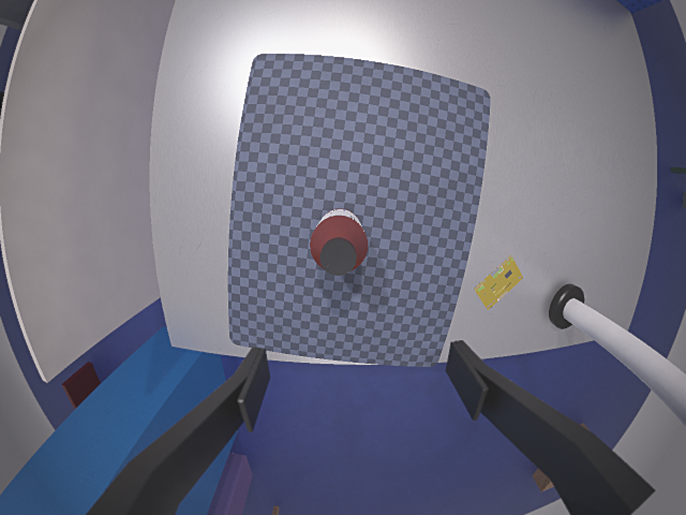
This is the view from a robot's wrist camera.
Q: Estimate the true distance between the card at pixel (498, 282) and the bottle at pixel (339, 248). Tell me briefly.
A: approx 31.8 centimeters
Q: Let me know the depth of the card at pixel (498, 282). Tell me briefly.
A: Roughly 40.2 centimeters.
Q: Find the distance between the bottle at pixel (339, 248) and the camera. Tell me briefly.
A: Somewhere near 22.3 centimeters.
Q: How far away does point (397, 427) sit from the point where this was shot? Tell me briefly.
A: About 157.4 centimeters.
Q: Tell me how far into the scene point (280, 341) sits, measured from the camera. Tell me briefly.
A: 42.6 centimeters, roughly.
